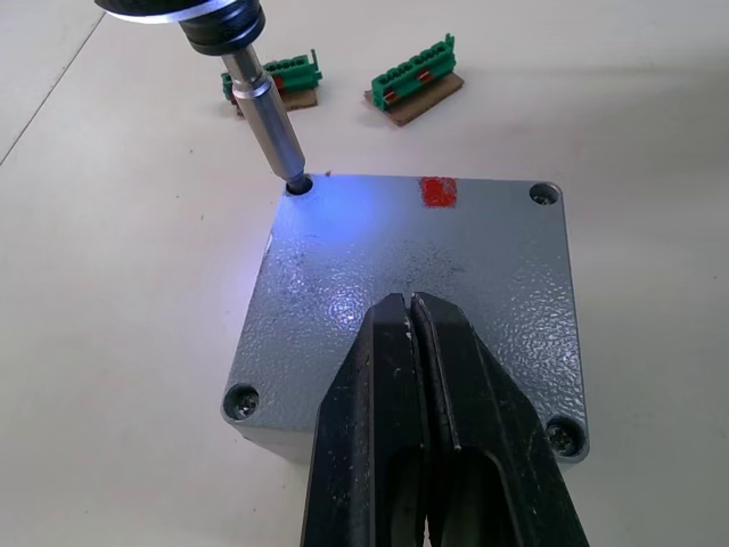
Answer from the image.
how far pixel 218,26 from the lid near 456,256
About 6.6 cm
Say which is more distant from the camera: pixel 559,212 or pixel 223,22.
Pixel 559,212
Is pixel 127,413 more in the foreground than the lid near 456,256?
No
i need the depth for pixel 328,286
About 10.2 cm
Pixel 223,22 and pixel 485,279: distance?
About 7.1 cm
Between pixel 333,248 and pixel 218,26, which is at greater depth?
Pixel 333,248
Please tell me the depth of pixel 485,279 as seen from the camera.
About 9.9 cm
